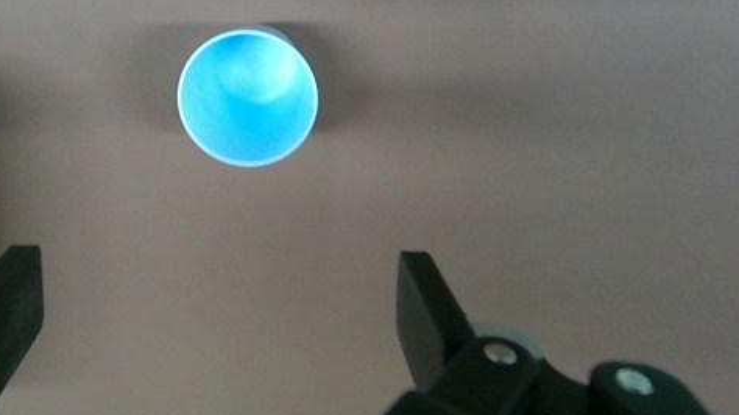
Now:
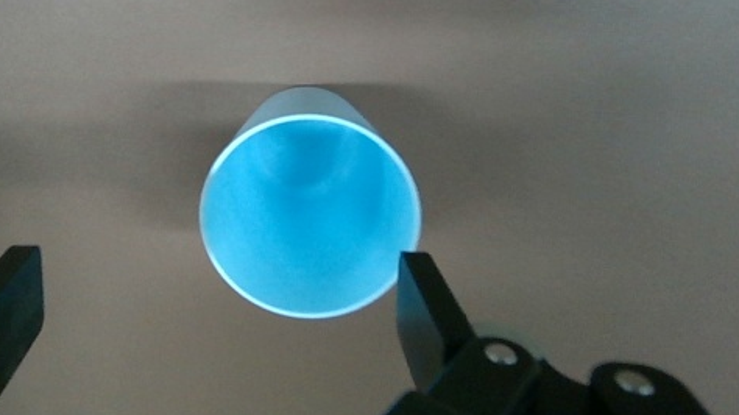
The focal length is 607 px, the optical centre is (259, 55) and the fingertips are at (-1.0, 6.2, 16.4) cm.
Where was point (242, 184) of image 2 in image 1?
[211, 93]
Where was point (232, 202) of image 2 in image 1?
[203, 101]
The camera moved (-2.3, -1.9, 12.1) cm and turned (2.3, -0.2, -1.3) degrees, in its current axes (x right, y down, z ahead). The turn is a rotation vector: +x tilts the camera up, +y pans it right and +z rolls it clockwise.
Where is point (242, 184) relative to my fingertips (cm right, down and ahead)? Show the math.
Match in image 1: (211, 93)
Lens distortion: small
Without the rotation = (211, 93) rotated by (-2.3, 0.2, 1.3) degrees = (212, 116)
Shift in y = 116 - 184 = -68 px
Pixels from centre = 116 - 55 = 61 px
Depth = (focal length * move down - pixels from centre * move ahead) / shift = (607 * (-1.9) - 61 * 12.1) / (-68) = (-1153.3 - 738.1) / (-68) = -1891.4 / (-68) = 27.8 cm
Right of the camera = (x - centre x) * depth / focal length = (242 - 259) * 27.8 / 607 = -0.8 cm
Down from the camera = (y - centre y) * depth / focal length = (184 - 55) * 27.8 / 607 = 5.9 cm
Offset = (right, down, depth) - fingertips = (-0.8, 5.9, 27.8) - (-1.0, 6.2, 16.4) = (0.2, -0.3, 11.4) cm
Between the fingers? no
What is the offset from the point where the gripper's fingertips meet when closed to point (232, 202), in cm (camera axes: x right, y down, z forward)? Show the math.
Match in image 1: (203, 101)
Lens distortion: small
Without the rotation = (203, 101) rotated by (-2.3, 0.2, 1.3) degrees = (204, 124)
Shift in y = 124 - 202 = -78 px
Pixels from centre = 124 - 55 = 69 px
Depth = (focal length * move down - pixels from centre * move ahead) / shift = (607 * (-1.9) - 69 * 12.1) / (-78) = (-1153.3 - 834.9) / (-78) = -1988.2 / (-78) = 25.5 cm
Right of the camera = (x - centre x) * depth / focal length = (232 - 259) * 25.5 / 607 = -1.1 cm
Down from the camera = (y - centre y) * depth / focal length = (202 - 55) * 25.5 / 607 = 6.2 cm
Offset = (right, down, depth) - fingertips = (-1.1, 6.2, 25.5) - (-1.0, 6.2, 16.4) = (-0.1, 0.0, 9.1) cm
Between the fingers? no
